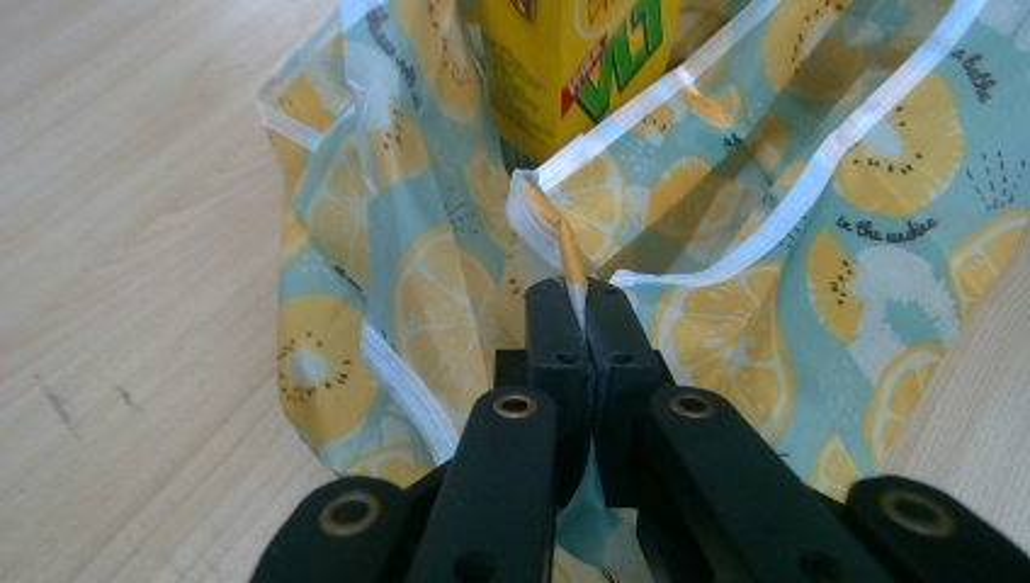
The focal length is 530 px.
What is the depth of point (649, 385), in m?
0.079
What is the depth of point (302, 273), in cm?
20.0
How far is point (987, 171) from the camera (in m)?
0.151
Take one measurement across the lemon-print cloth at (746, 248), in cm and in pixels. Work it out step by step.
Physical span ≈ 24.4 cm
Endpoints: (283, 248), (1014, 248)
Span in the image = 1014 - 283 = 731 px
